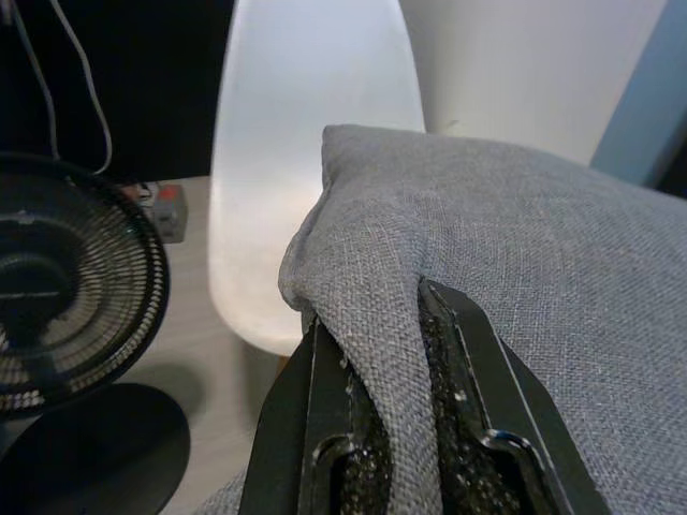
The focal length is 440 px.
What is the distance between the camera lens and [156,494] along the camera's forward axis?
786 millimetres

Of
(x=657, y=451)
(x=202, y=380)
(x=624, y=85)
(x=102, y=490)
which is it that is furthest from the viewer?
(x=202, y=380)

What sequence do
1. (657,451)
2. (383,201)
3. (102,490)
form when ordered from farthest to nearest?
(102,490)
(383,201)
(657,451)

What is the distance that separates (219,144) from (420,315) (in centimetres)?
74.7

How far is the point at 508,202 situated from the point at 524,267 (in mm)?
32

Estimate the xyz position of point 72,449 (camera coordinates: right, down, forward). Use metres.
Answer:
(-0.512, 0.361, 0.817)

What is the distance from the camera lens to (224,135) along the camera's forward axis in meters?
0.760

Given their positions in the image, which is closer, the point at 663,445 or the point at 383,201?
the point at 663,445

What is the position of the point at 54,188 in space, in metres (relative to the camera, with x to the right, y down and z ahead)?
(-0.365, -0.085, 0.546)

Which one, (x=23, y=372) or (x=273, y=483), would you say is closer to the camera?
(x=273, y=483)

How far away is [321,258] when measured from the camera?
0.097 meters

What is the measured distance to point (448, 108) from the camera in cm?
80.0

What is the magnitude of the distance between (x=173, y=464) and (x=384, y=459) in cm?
90.0

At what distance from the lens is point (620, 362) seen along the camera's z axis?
3.82 inches

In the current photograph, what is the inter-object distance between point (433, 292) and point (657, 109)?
0.612 m

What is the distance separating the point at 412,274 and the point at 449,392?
2.9cm

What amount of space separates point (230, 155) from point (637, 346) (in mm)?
755

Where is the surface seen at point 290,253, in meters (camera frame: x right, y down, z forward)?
(-0.016, -0.001, 0.124)

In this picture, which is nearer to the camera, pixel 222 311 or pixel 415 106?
pixel 222 311

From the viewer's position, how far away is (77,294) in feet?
1.905

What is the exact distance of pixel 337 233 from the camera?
10.4cm

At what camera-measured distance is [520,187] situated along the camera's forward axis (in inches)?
5.93

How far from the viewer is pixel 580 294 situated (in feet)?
0.364
